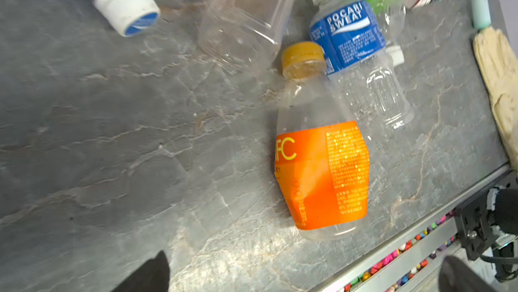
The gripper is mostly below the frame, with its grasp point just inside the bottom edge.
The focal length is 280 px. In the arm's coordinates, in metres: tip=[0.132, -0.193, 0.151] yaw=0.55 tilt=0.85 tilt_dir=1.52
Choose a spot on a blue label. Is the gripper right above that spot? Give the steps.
Blue label: at (347, 33)
Spot straight below the gripper: (192, 223)
Error right in the picture ≈ 0.115 m
Error up in the picture ≈ 0.153 m
Picture right, in the arm's axes = (cos(yaw), sin(yaw)) = (cos(0.55), sin(0.55)) = (0.853, 0.523)
Picture up, in the arm's axes = (-sin(yaw), cos(yaw)) = (-0.523, 0.853)
Move = error right × picture right + error up × picture up = 0.115 × (0.853, 0.523) + 0.153 × (-0.523, 0.853) = (0.018, 0.191) m
New position = tip + move = (0.132, -0.193) + (0.018, 0.191) = (0.150, -0.002) m
Length of the move = √(0.018² + 0.191²) = 0.192 m
Lined up (within 0.02 m)? 0.192 ≥ 0.02, so no
